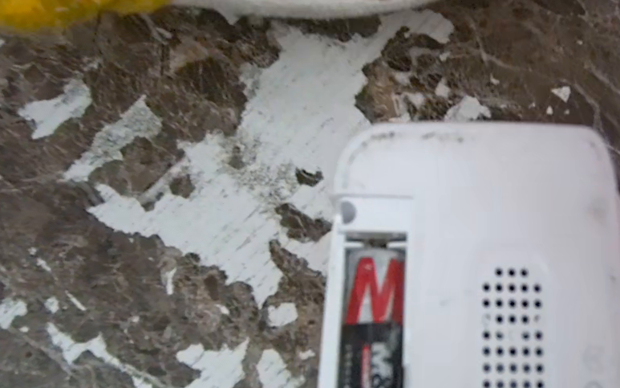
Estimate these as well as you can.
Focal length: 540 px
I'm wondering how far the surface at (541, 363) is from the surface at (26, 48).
222 mm

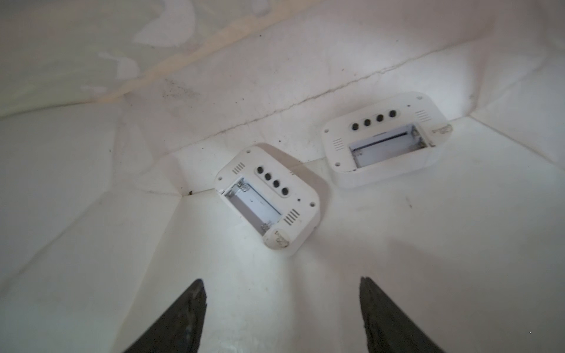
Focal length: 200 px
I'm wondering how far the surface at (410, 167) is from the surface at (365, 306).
121 mm

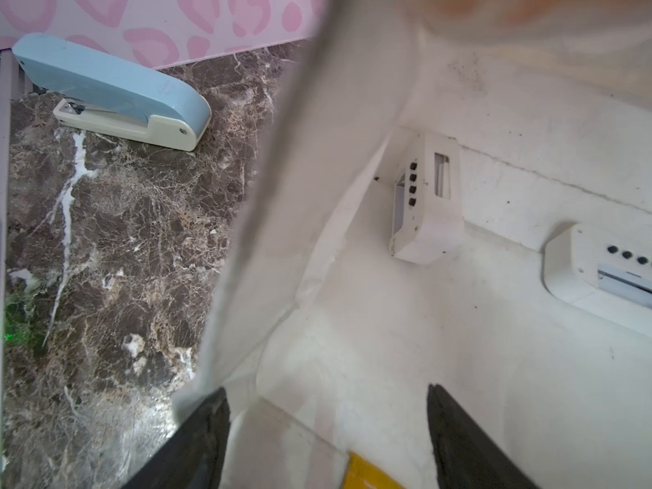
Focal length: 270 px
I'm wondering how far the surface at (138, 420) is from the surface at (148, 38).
388 mm

